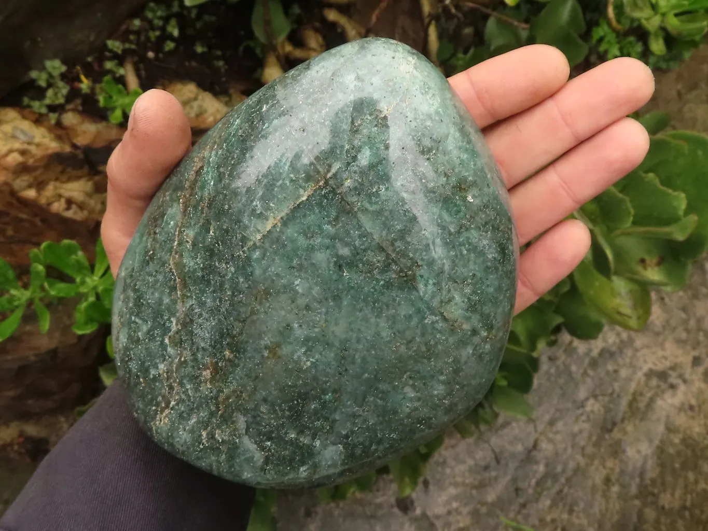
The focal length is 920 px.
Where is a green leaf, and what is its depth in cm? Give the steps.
Location: (664, 232)
Endpoints: (612, 235), (695, 226)
Span in the image = √((695 − 612)² + (235 − 226)²) = 83 px
Physical span ≈ 3.2 cm
Depth = focal length × physical span / span in the image = 920 × 3.2 / 83 = 35.5 cm
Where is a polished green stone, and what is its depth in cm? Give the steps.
Location: (318, 275)
Endpoints: (202, 466), (442, 77)
Span in the image = √((442 − 202)² + (466 − 77)²) = 457 px
Physical span ≈ 14.2 cm
Depth = focal length × physical span / span in the image = 920 × 14.2 / 457 = 28.6 cm
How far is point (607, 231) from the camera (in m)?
0.366
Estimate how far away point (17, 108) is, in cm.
37.2
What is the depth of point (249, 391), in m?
0.286
